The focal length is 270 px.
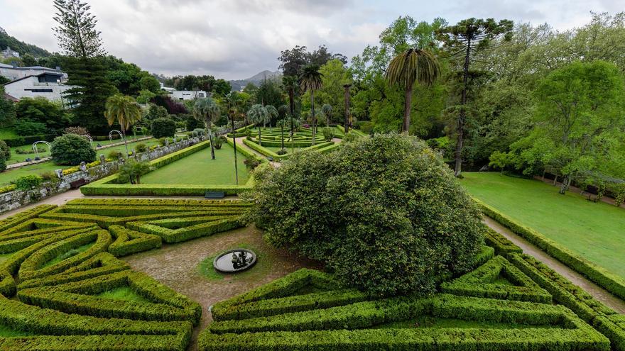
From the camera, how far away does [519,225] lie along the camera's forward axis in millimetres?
14906

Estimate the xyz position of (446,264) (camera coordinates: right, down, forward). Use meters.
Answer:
(5.01, 3.35, 9.99)

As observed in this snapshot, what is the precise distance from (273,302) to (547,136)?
2641 centimetres

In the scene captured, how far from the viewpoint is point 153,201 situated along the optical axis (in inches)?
702

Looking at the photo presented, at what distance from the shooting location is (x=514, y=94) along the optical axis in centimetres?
2769

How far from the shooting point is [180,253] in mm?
13078

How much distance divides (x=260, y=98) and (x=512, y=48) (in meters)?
51.5

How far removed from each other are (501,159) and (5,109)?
64878mm

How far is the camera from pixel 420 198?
10086 mm

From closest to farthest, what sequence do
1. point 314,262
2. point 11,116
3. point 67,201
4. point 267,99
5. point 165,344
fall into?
point 165,344 < point 314,262 < point 67,201 < point 11,116 < point 267,99

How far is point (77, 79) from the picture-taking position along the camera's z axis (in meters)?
45.2

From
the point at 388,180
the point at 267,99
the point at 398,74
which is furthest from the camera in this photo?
the point at 267,99

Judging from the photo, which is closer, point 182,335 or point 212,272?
point 182,335

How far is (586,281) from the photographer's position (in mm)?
11039

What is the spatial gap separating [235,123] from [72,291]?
199ft

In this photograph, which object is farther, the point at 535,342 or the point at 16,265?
the point at 16,265

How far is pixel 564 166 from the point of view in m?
21.3

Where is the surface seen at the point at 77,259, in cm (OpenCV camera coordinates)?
(-1015, 362, 1155)

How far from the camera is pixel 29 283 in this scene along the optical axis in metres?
9.89

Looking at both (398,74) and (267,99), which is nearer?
(398,74)

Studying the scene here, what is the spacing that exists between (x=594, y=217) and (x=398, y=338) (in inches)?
767

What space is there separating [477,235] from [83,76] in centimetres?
6058

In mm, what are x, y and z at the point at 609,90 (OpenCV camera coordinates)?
(21374, -6143, 19250)
